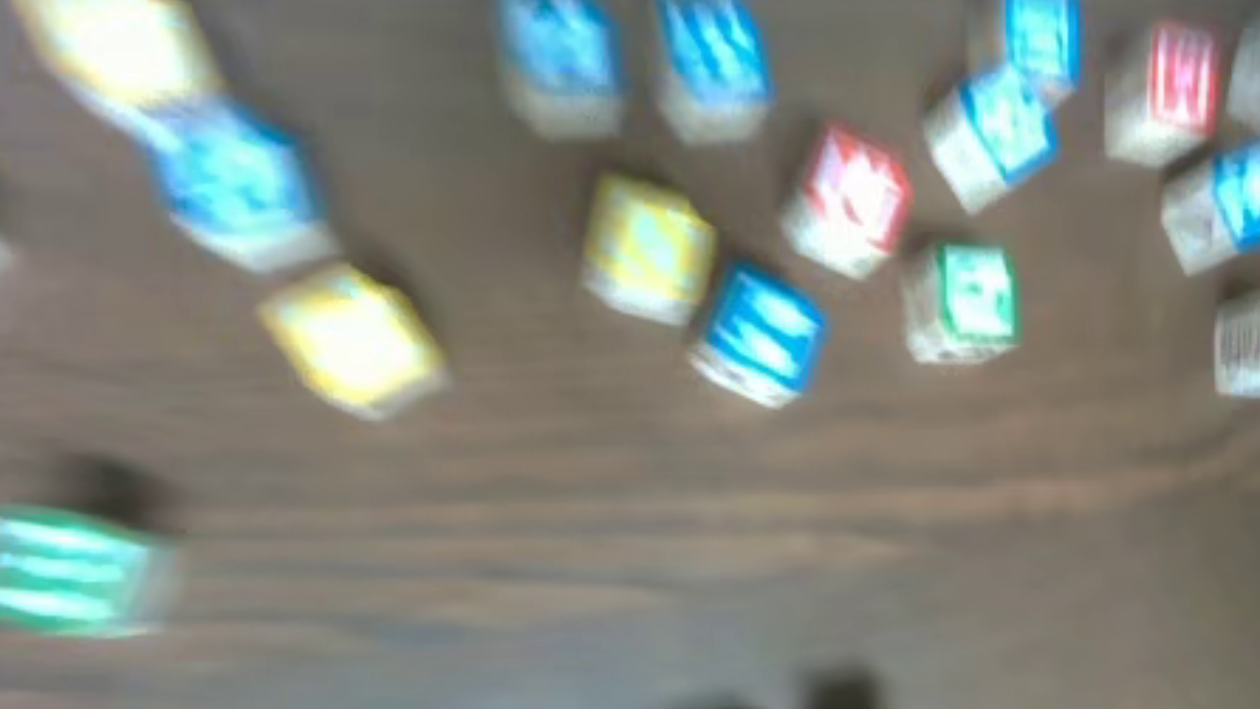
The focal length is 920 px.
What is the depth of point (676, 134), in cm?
33.8
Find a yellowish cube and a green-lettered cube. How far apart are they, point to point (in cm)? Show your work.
Yellowish cube: at (343, 320), depth: about 27.6 cm
Green-lettered cube: at (66, 574), depth: about 25.4 cm
Difference across the image: about 10.1 cm
Depth difference = 27.6 - 25.4 = 2.2 cm
Distance = sqrt(difference across the image^2 + depth difference^2) = sqrt(10.1^2 + 2.2^2) = 10.3 cm
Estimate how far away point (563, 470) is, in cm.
31.8
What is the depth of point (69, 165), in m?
0.289
